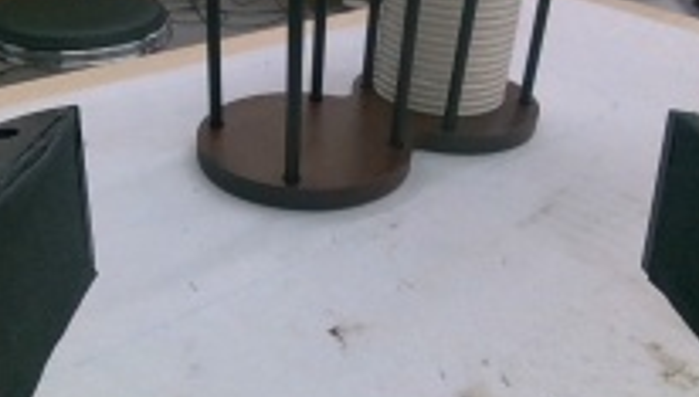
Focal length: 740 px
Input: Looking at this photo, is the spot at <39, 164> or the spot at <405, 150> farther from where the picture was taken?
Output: the spot at <405, 150>
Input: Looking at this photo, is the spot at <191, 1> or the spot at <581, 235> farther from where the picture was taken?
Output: the spot at <191, 1>
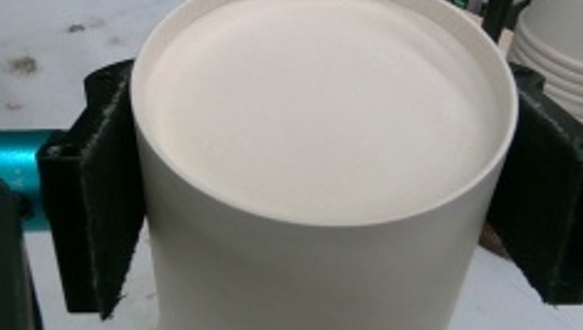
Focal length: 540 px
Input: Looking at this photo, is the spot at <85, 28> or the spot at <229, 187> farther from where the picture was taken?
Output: the spot at <85, 28>
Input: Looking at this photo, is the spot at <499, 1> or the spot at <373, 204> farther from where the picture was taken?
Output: the spot at <499, 1>
